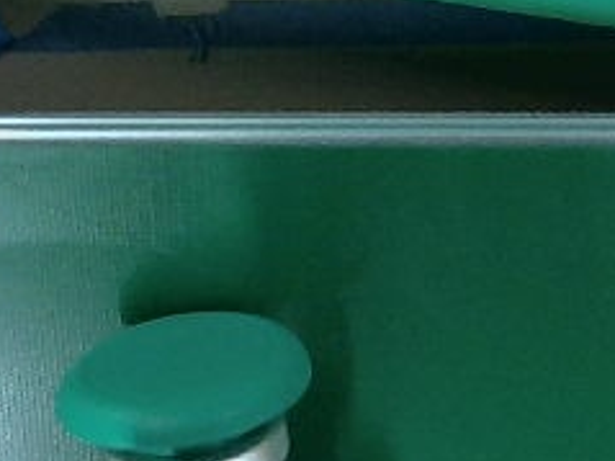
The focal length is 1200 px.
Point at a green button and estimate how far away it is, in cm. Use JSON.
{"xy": [173, 387], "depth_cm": 17.9}
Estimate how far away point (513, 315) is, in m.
0.20
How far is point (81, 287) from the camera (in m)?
0.20
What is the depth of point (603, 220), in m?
0.19
